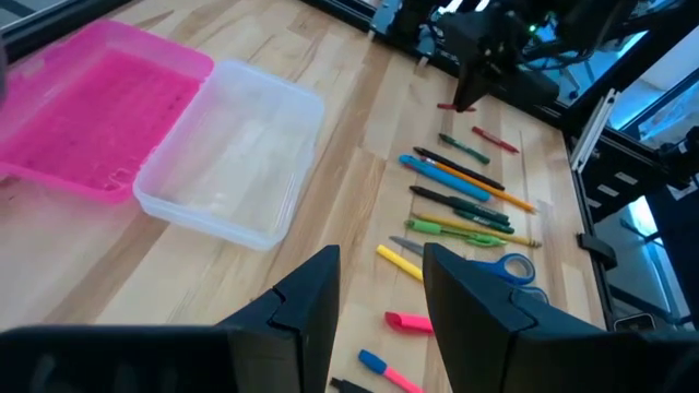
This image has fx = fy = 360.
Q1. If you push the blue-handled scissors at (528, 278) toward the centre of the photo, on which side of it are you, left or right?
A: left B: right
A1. B

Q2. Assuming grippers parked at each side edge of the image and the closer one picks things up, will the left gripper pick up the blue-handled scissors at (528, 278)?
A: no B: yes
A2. A

